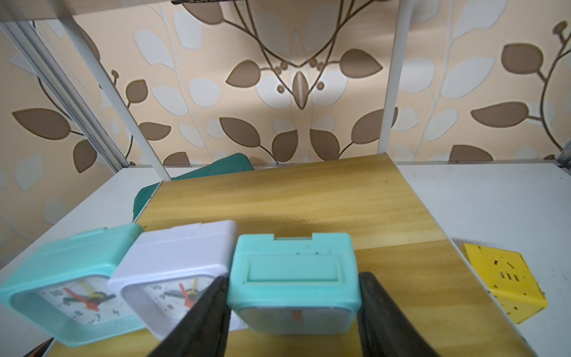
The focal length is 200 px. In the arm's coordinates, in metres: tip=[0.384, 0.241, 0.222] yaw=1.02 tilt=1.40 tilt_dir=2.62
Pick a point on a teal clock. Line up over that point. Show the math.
Teal clock: at (293, 256)
Spot straight below the gripper: (291, 288)
Offset right in the image ≈ 0.002 m
Offset up in the image ≈ 0.007 m
Image right, in the arm's axes = (cos(yaw), sin(yaw)) = (cos(1.02), sin(1.02)) = (0.523, 0.852)
Image up, in the arm's axes = (-sin(yaw), cos(yaw)) = (-0.852, 0.523)
Move = offset right × image right + offset up × image up = 0.002 × (0.523, 0.852) + 0.007 × (-0.852, 0.523) = (-0.005, 0.005) m
Goal = tip + move = (0.384, 0.241) + (-0.005, 0.005) = (0.379, 0.246) m
Length of the move = √((-0.005)² + 0.005²) = 0.007 m
Already lined up (within 0.02 m)? 0.007 < 0.02, so yes
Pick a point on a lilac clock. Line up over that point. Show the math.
Lilac clock: at (182, 256)
Spot straight below the gripper: (291, 288)
Offset right in the image ≈ -0.055 m
Offset up in the image ≈ 0.012 m
Image right, in the arm's axes = (cos(yaw), sin(yaw)) = (cos(1.02), sin(1.02)) = (0.523, 0.852)
Image up, in the arm's axes = (-sin(yaw), cos(yaw)) = (-0.852, 0.523)
Move = offset right × image right + offset up × image up = -0.055 × (0.523, 0.852) + 0.012 × (-0.852, 0.523) = (-0.039, -0.041) m
Goal = tip + move = (0.384, 0.241) + (-0.039, -0.041) = (0.345, 0.200) m
Length of the move = √((-0.039)² + (-0.041)²) = 0.057 m
Already lined up (within 0.02 m)? 0.057 ≥ 0.02, so no
